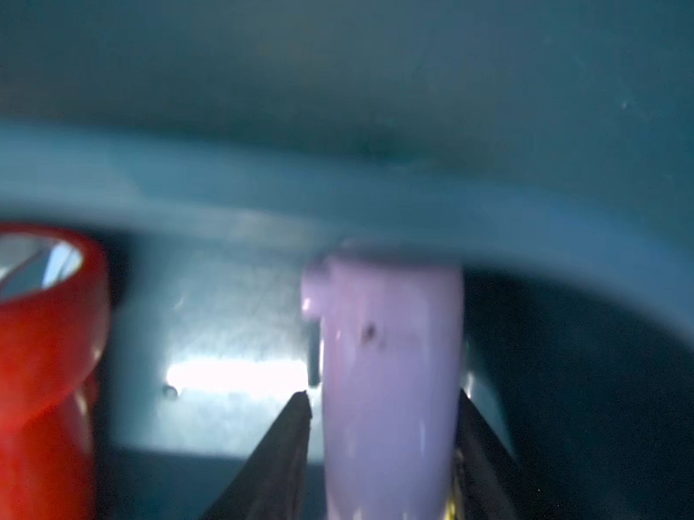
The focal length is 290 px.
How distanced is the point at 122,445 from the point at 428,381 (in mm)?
122

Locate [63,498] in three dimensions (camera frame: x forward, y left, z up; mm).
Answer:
(96, 85, -67)

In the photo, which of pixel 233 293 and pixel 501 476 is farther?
pixel 233 293

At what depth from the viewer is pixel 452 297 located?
69mm

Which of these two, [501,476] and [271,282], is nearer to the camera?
[501,476]

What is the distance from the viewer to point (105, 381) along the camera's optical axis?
0.111 metres

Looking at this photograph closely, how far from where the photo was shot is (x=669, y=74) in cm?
7.5

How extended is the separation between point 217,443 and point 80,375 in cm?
5.6

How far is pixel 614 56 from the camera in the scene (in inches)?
2.97

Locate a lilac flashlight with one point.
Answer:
(390, 359)

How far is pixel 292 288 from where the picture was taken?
9.8 cm

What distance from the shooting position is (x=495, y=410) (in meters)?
0.104

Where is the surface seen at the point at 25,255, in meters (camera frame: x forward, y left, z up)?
(0.096, 0.097, 0.001)

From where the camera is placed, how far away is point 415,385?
0.216ft

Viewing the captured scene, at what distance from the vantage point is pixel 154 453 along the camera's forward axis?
11.9cm

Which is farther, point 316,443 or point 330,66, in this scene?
point 316,443

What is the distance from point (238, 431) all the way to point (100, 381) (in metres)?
0.051

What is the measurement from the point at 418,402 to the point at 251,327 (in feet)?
0.200
